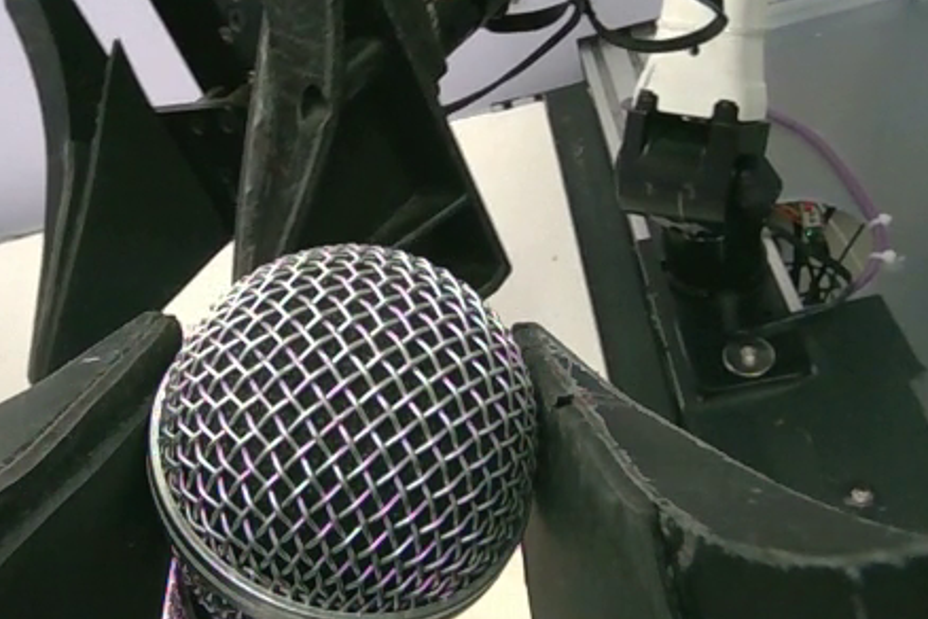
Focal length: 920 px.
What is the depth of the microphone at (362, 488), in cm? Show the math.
Actual size ~ 4.3 cm
Edges: (153, 488), (530, 488)
Size in the image = 530 - 153 = 377 px
Depth = focal length * actual size / size in the image = 920 * 4.3 / 377 = 10.5 cm
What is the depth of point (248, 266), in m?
0.195
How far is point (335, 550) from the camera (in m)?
0.097
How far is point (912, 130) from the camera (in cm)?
66.5
